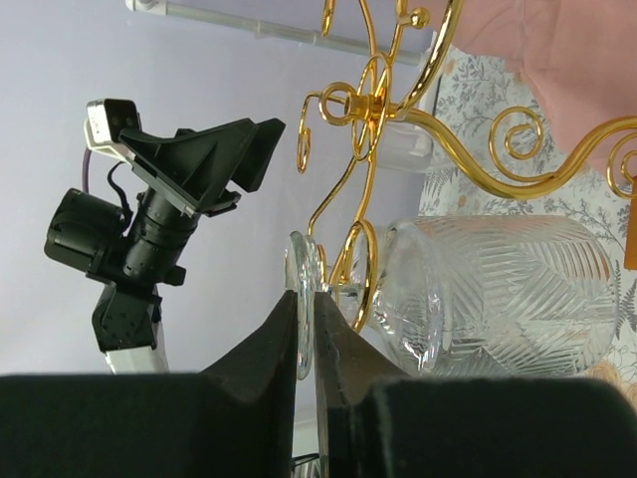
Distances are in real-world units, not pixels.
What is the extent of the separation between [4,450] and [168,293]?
852 millimetres

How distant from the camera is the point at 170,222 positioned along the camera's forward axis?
40.7 centimetres

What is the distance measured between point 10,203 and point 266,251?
0.465 metres

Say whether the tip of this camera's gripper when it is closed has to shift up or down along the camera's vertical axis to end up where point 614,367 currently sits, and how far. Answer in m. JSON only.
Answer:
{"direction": "down", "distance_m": 0.106}

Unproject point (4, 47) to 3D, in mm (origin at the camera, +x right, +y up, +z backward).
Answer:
(-528, 322, -708)

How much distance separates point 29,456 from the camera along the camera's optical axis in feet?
0.095

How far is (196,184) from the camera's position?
0.374 m

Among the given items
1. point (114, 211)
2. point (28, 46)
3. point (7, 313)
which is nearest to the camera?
point (114, 211)

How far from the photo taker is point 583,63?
410mm

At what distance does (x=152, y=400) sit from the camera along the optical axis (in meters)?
0.032

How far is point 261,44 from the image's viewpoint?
0.790m

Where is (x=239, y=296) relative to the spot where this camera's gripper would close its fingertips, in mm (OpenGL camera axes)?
(-155, -95, -711)

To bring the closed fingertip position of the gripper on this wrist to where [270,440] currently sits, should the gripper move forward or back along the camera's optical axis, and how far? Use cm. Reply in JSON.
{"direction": "back", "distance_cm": 9.6}

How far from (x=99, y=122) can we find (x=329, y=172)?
519mm

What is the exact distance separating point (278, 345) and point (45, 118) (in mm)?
832

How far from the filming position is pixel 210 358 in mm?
868

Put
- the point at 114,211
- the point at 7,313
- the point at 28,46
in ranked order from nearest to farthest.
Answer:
1. the point at 114,211
2. the point at 28,46
3. the point at 7,313

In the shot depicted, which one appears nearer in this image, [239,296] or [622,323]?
[622,323]

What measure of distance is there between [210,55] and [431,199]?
48.5cm

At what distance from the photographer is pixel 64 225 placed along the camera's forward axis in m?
0.395

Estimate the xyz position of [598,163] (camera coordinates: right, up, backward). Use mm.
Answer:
(275, 74, -425)

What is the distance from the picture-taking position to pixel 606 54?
0.398 m

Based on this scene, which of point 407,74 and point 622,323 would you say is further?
point 407,74

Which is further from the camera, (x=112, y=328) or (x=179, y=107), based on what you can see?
(x=179, y=107)

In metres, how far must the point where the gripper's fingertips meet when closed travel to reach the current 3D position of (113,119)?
0.336

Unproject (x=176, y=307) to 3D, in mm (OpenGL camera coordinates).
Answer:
(-279, -134, -838)

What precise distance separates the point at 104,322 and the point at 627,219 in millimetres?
539
